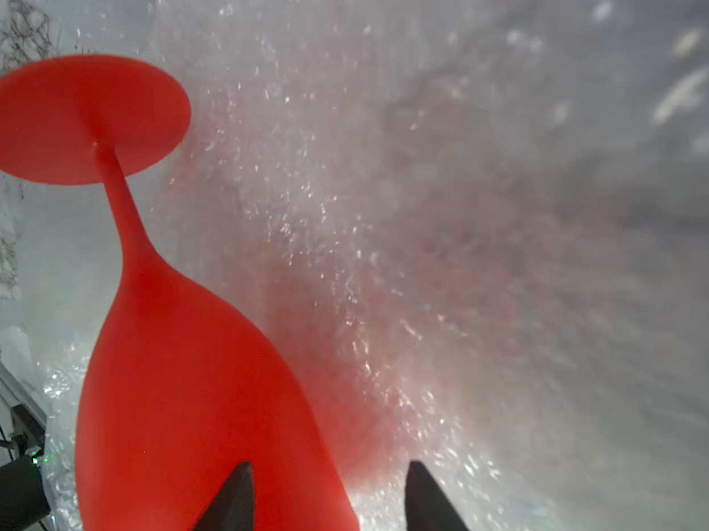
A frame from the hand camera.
Q1. Align with the bubble wrap seen at x=521, y=180: left or right?
A1. Right.

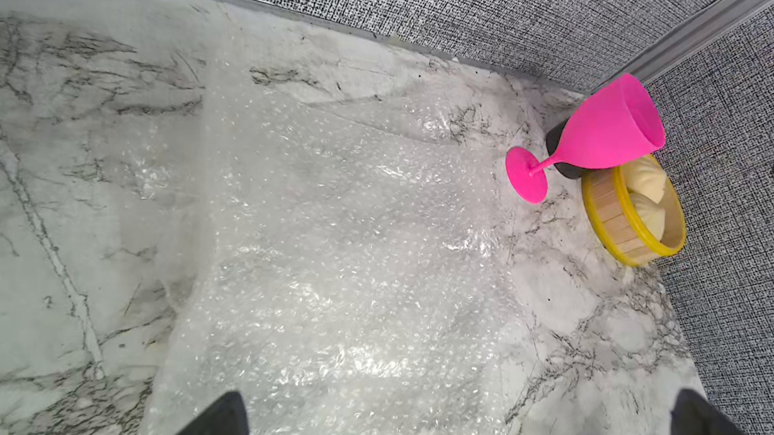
Q2. Align with the bubble wrap sheet seen at x=350, y=310: left or right?
A2. Left.

